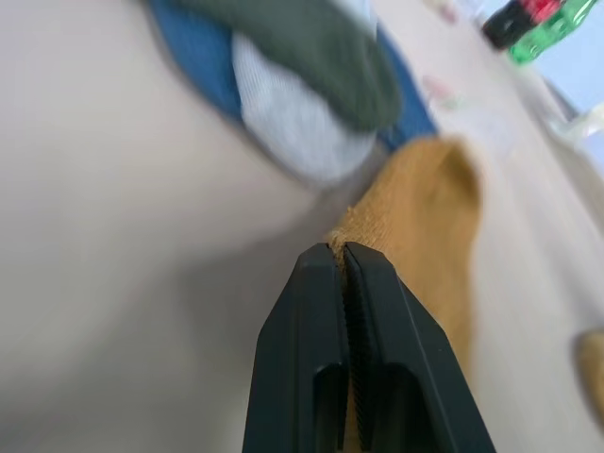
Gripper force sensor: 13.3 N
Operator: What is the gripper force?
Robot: 13.3 N
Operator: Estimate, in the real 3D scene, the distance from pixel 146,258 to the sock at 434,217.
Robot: My estimate is 13.0 cm.
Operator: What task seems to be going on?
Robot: picking up or sorting cloth items
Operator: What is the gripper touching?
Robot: mustard-brown fabric
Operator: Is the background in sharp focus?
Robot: no, it's blurry
